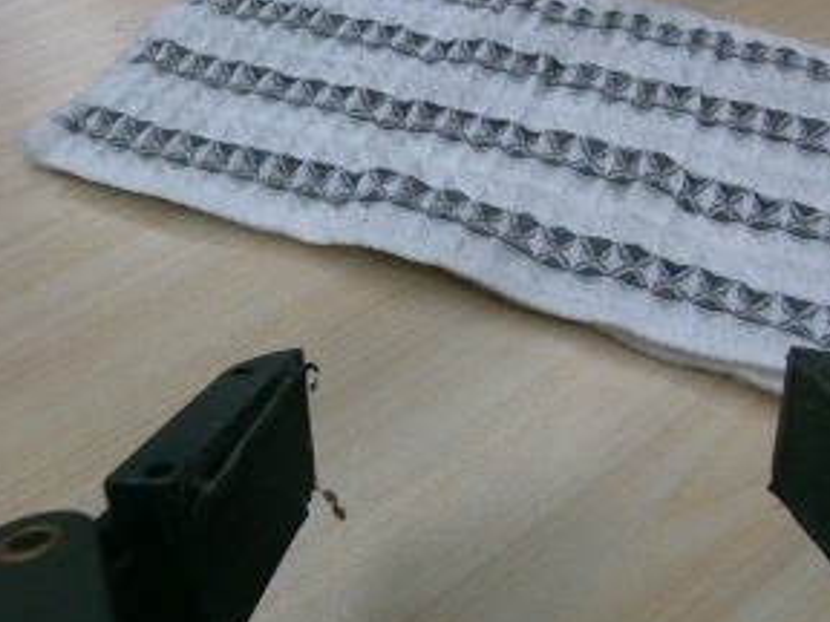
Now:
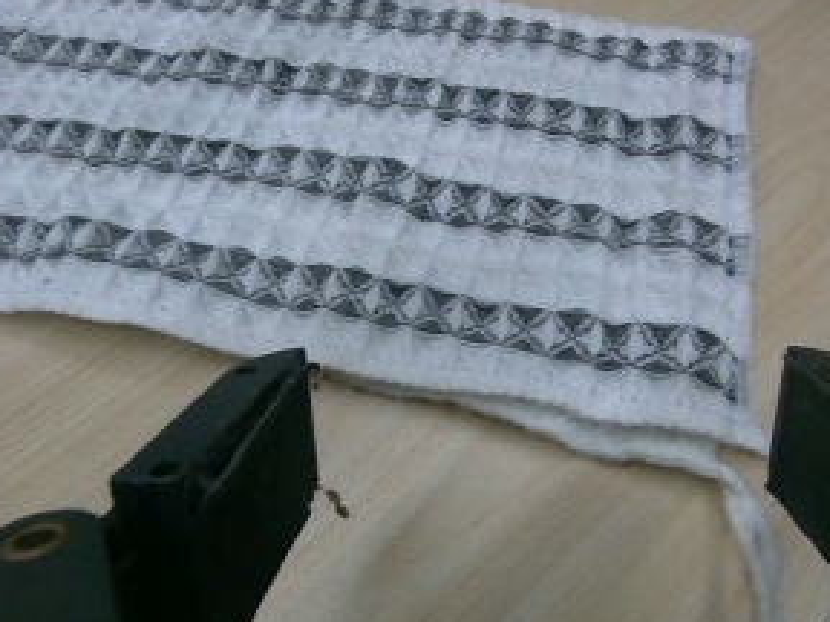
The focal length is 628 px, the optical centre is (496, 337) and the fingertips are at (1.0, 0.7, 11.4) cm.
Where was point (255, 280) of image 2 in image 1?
[540, 244]
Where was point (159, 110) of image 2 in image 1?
[443, 88]
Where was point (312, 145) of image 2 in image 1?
[586, 133]
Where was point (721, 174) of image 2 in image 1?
out of view
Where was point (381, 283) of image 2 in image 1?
[659, 261]
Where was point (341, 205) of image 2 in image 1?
[614, 189]
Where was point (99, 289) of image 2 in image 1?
[412, 233]
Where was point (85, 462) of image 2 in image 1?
[391, 381]
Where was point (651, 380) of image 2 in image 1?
out of view
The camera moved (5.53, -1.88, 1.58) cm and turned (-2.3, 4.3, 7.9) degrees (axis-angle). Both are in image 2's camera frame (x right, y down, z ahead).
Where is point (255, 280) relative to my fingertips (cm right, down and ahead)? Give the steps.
Match in image 1: (540, 244)
Lens distortion: small
Without the rotation = (540, 244) rotated by (2.3, -4.3, -7.9) degrees = (478, 216)
Parallax in x = 478 - 255 = 223 px
Pixels from centre = 478 - 496 = -18 px
Depth = (focal length * move right - pixels from centre * move ahead) / parallax = (628 * 5.53 - (-18) * 1.58) / 223 = (3472.84 - (-28.44)) / 223 = 3501.28 / 223 = 15.7 cm
Right of the camera = (x - centre x) * depth / focal length = (255 - 496) * 15.7 / 628 = -6.0 cm
Down from the camera = (y - centre y) * depth / focal length = (280 - 337) * 15.7 / 628 = -1.4 cm
From the fingertips = (right, down, depth) - fingertips = (-6.0, -1.4, 15.7) - (1.0, 0.7, 11.4) = (-7.0, -2.1, 4.3) cm
Between the fingers? no
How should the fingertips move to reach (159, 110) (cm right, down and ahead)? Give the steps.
Match in image 1: (443, 88)
Lens distortion: small
Without the rotation = (443, 88) rotated by (2.3, -4.3, -7.9) degrees = (357, 69)
Parallax in x = 357 - 159 = 198 px
Pixels from centre = 357 - 496 = -139 px
Depth = (focal length * move right - pixels from centre * move ahead) / parallax = (628 * 5.53 - (-139) * 1.58) / 198 = (3472.84 - (-219.62)) / 198 = 3692.46 / 198 = 18.6 cm
Right of the camera = (x - centre x) * depth / focal length = (159 - 496) * 18.6 / 628 = -10.0 cm
Down from the camera = (y - centre y) * depth / focal length = (110 - 337) * 18.6 / 628 = -6.7 cm
From the fingertips = (right, down, depth) - fingertips = (-10.0, -6.7, 18.6) - (1.0, 0.7, 11.4) = (-11.0, -7.4, 7.2) cm
Between the fingers? no
